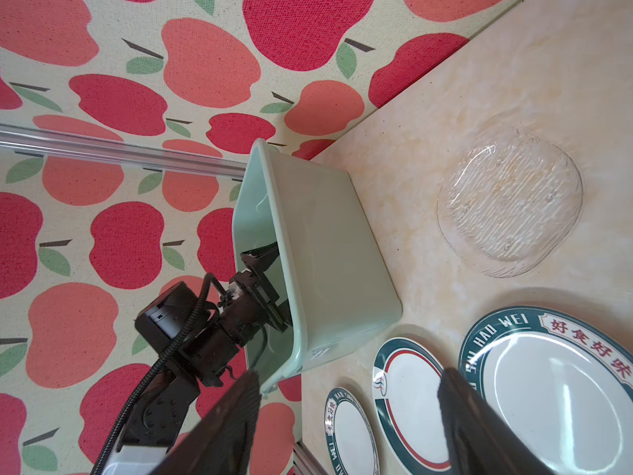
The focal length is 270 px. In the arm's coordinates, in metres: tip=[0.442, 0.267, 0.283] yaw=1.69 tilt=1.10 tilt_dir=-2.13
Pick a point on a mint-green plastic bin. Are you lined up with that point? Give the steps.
Mint-green plastic bin: at (297, 208)
Spot straight below the gripper: (593, 310)
Error right in the image: about -0.301 m
Error up in the image: about 0.123 m
Image right, in the arm's axes = (cos(yaw), sin(yaw)) = (cos(1.69), sin(1.69)) = (-0.119, 0.993)
Image up, in the arm's axes = (-sin(yaw), cos(yaw)) = (-0.993, -0.119)
Move = error right * image right + error up * image up = -0.301 * (-0.119, 0.993) + 0.123 * (-0.993, -0.119) = (-0.086, -0.314) m
New position = tip + move = (0.442, 0.267) + (-0.086, -0.314) = (0.356, -0.047) m
Distance to move = sqrt((-0.086)^2 + (-0.314)^2) = 0.326 m
Lined up (within 0.02 m)? 0.326 >= 0.02, so no
